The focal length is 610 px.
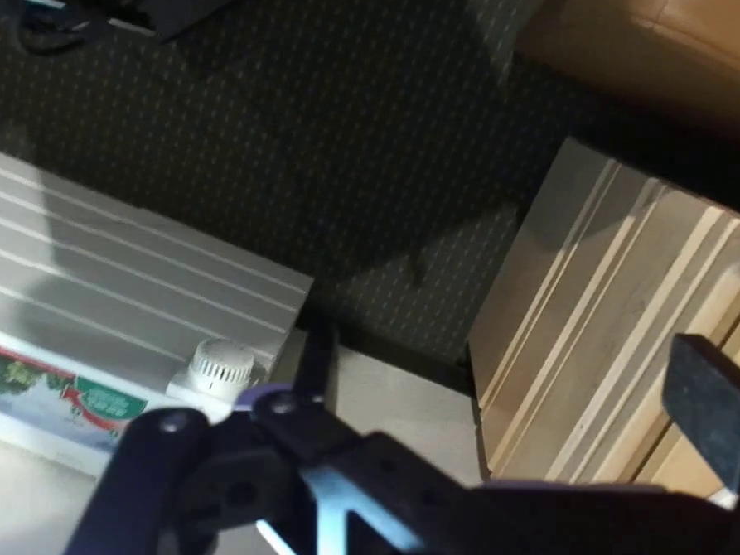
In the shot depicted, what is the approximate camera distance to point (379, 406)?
1.031m

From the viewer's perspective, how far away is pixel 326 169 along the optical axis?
3.804 ft

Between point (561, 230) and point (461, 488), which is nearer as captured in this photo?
point (461, 488)

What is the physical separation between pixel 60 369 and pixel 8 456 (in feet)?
0.371

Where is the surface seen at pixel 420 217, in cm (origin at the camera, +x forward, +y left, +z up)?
(117.1, -9.8, 11.6)

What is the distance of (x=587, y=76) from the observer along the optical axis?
92.7cm

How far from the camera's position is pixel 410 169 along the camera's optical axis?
3.747 feet

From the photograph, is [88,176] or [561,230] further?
[88,176]

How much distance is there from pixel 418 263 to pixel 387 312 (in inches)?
4.84

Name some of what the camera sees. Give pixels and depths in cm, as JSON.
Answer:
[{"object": "rounded pale strip", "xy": [715, 309], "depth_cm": 44.6}]

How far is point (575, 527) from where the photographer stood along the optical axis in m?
0.087

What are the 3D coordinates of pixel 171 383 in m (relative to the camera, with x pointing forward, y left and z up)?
(0.630, 0.202, -0.109)

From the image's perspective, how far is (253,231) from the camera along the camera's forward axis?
1216mm

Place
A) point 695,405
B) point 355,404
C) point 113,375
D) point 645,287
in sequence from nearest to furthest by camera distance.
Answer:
point 695,405 < point 645,287 < point 113,375 < point 355,404

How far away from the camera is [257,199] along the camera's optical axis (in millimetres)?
1193

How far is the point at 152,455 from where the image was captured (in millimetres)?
99

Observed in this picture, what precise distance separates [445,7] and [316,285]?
572 millimetres

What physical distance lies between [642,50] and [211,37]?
82.6 cm
